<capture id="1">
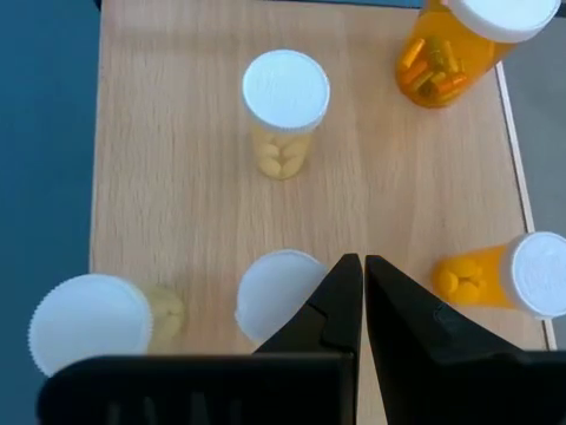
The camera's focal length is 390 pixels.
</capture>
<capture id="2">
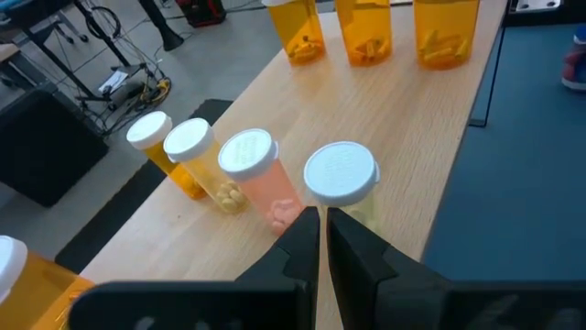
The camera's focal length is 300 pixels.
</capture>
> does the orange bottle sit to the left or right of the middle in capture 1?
Right
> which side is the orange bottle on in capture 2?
Left
